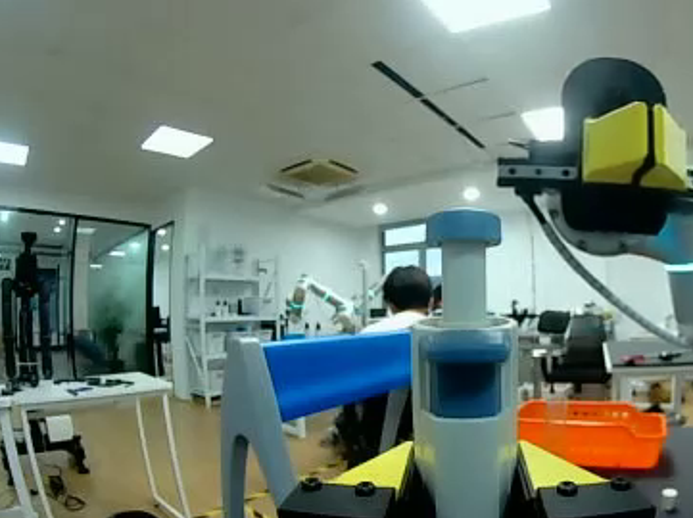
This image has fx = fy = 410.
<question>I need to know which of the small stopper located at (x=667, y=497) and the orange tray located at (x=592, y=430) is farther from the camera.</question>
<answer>orange tray</answer>
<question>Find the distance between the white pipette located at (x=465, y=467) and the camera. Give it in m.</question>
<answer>0.083</answer>
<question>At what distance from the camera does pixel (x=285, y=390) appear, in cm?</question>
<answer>32.6</answer>
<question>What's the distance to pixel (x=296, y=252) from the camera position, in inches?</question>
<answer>228.4</answer>
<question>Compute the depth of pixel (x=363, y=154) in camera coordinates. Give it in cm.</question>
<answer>412.5</answer>
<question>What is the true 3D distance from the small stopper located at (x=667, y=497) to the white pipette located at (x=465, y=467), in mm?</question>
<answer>537</answer>
